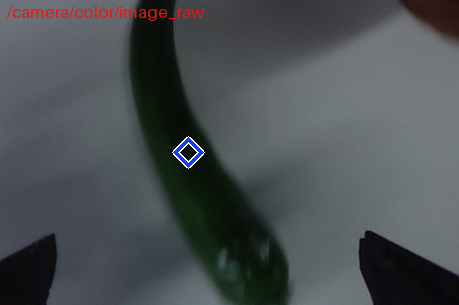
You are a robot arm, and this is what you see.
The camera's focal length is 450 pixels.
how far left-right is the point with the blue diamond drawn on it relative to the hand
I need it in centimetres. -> 0.8 left
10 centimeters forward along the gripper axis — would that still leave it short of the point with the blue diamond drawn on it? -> Nope.
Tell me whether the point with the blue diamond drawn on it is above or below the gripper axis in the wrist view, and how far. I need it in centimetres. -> 1.4 up
